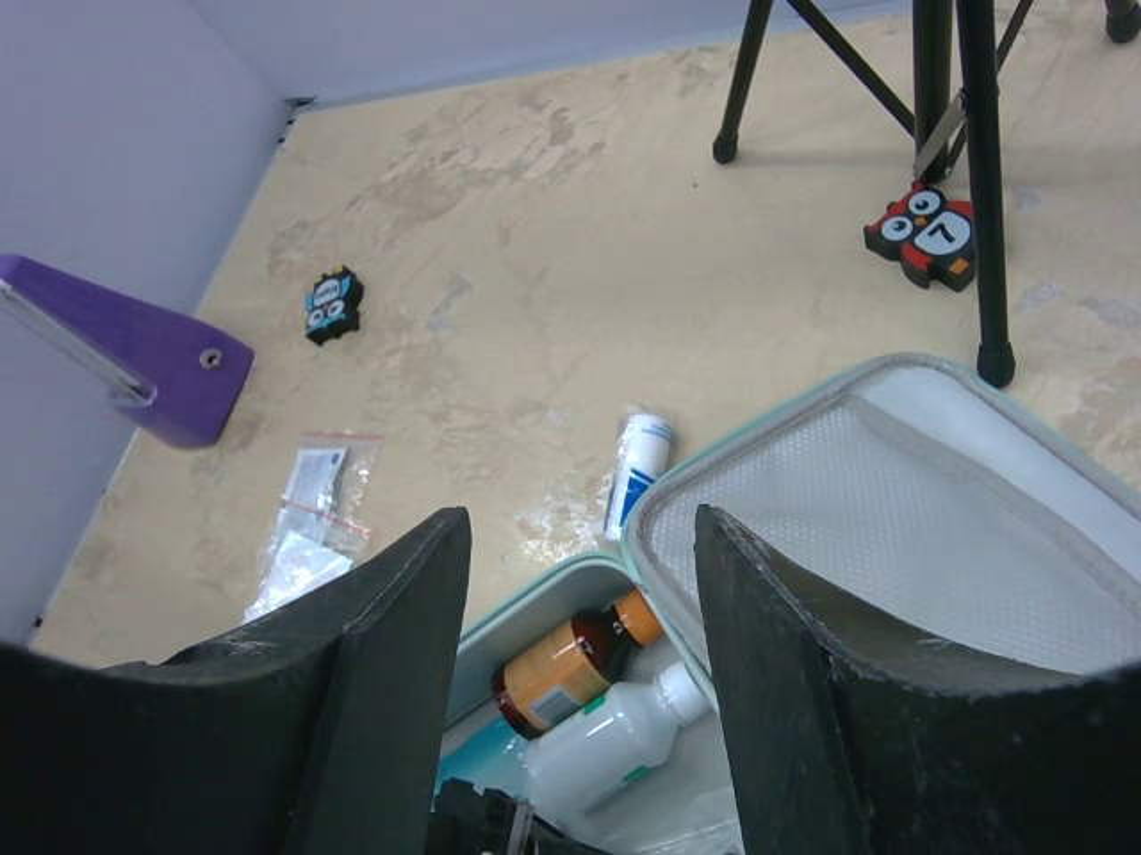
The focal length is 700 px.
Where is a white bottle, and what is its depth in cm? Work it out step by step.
Position in the image: (624, 731)
Opposite edges: (588, 706), (636, 777)
Apparent size = √((636 − 588)² + (777 − 706)²) = 86 px
Actual size ≈ 4.2 cm
Distance = focal length × actual size / apparent size = 700 × 4.2 / 86 = 34.2 cm
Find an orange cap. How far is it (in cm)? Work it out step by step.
Position in the image: (639, 622)
Opposite edges: (624, 596), (653, 642)
Apparent size = √((653 − 624)² + (642 − 596)²) = 54 px
Actual size ≈ 2.9 cm
Distance = focal length × actual size / apparent size = 700 × 2.9 / 54 = 37.6 cm
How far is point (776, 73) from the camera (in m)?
0.547
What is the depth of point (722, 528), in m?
0.125
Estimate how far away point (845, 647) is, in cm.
7.4
